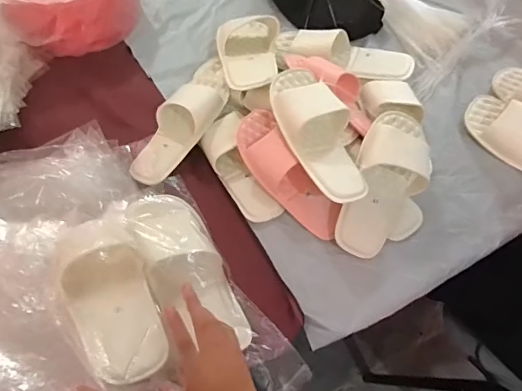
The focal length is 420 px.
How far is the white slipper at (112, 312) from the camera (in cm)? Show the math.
Opposite edges: (79, 224), (145, 378)
Physical span across the line of sight: about 20.1 cm
Span in the image = sqrt((145 - 79)^2 + (378 - 224)^2) = 168 px
Distance = focal length * physical span / span in the image = 420 * 20.1 / 168 = 50.2 cm
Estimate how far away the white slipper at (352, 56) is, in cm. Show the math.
Opposite edges: (280, 33), (412, 71)
Physical span across the line of sight: about 26.0 cm
Span in the image = sqrt((412 - 280)^2 + (71 - 33)^2) = 137 px
Distance = focal length * physical span / span in the image = 420 * 26.0 / 137 = 79.7 cm
